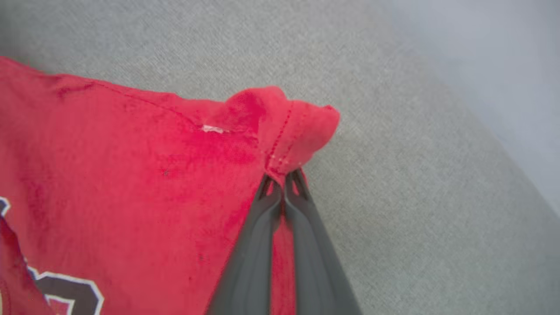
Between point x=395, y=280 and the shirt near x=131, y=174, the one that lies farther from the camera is point x=395, y=280.
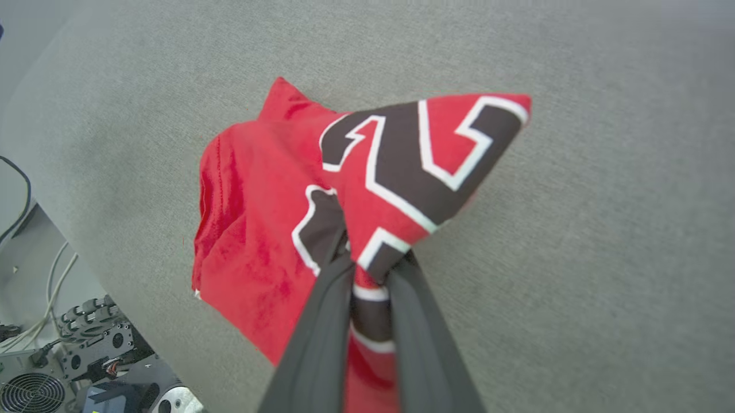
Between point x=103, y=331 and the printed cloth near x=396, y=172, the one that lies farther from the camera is point x=103, y=331.
